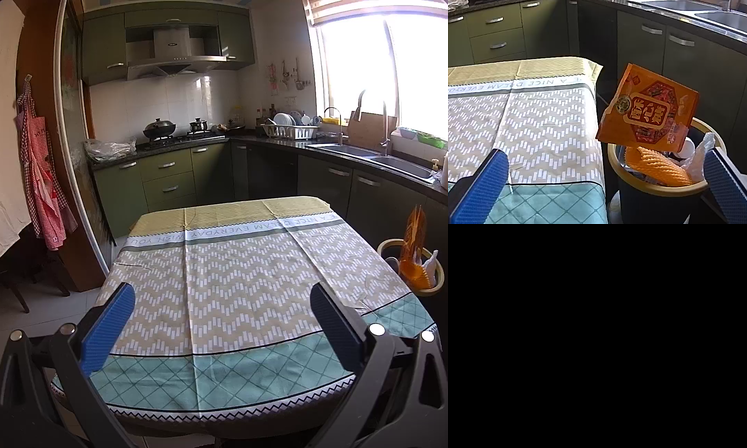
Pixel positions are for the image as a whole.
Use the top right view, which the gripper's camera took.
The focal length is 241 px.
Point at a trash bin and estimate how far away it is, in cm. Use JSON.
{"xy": [658, 209], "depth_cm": 39.8}
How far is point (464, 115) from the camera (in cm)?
45.2
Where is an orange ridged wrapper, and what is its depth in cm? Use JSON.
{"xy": [661, 166], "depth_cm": 35.4}
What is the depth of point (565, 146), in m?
0.38
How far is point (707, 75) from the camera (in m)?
0.77
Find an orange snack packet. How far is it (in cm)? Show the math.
Location: (648, 116)
Endpoints: (636, 146), (663, 77)
Size in the image = √((663 − 636)² + (146 − 77)²) = 74 px
Physical size ≈ 11.5 cm
Distance = focal length × physical size ÷ size in the image = 241 × 11.5 ÷ 74 = 37.5 cm
